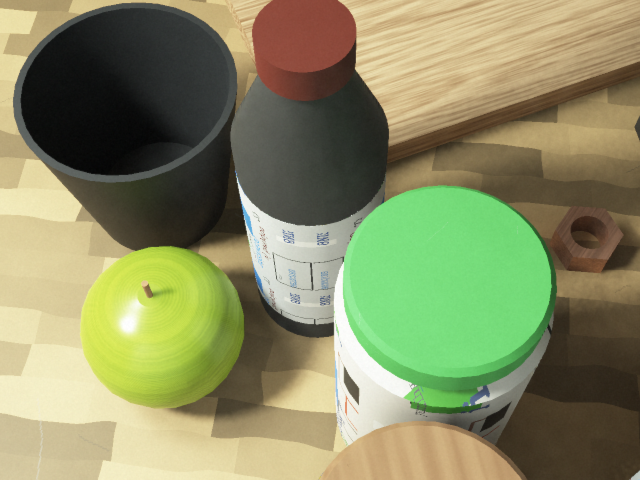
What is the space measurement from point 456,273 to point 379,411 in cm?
5.6

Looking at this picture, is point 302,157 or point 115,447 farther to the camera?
point 115,447

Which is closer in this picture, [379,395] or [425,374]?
[425,374]

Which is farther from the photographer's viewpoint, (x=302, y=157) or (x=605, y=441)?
(x=605, y=441)

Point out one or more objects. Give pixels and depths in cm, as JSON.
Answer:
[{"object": "bottle", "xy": [306, 158], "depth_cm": 28.3}, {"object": "jar", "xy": [440, 313], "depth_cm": 25.9}]

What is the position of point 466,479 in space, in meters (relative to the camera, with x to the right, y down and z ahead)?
(0.041, 0.068, 0.259)

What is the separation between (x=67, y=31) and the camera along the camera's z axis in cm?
37.4

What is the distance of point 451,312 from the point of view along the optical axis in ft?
0.850

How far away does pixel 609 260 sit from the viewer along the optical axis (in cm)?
41.0

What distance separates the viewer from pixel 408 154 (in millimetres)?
437

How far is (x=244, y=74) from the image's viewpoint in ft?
1.522

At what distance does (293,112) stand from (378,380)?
83mm

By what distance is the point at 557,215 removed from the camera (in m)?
0.421

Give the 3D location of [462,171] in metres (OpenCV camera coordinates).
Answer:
(0.067, -0.032, 0.434)

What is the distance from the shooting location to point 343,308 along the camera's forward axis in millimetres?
279

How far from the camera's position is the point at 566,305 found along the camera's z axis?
1.312 feet

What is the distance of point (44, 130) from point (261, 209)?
118 millimetres

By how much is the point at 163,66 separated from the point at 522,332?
21.8cm
